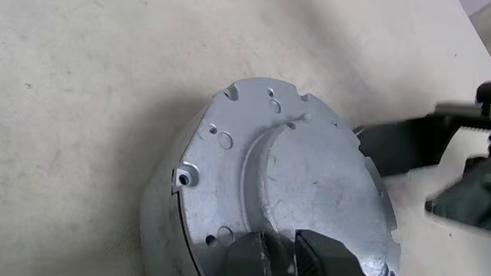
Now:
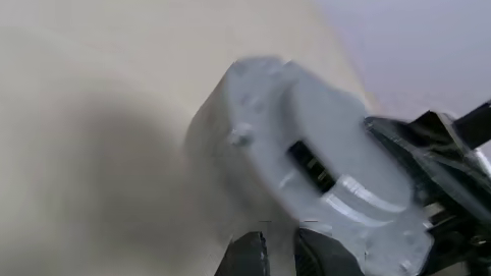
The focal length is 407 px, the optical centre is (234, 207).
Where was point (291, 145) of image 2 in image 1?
moved
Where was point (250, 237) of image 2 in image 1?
on the gripper
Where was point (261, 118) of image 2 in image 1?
moved
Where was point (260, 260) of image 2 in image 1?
on the gripper
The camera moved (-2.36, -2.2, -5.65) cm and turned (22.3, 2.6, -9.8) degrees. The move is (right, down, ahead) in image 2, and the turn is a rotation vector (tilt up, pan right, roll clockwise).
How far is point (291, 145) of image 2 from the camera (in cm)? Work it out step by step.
In image 1: it moved, so can't triangulate
Estimated depth ≈ 11.0 cm
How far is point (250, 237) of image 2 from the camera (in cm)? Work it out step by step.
In image 1: it moves with the camera, so can't triangulate
Estimated depth ≈ 8.8 cm
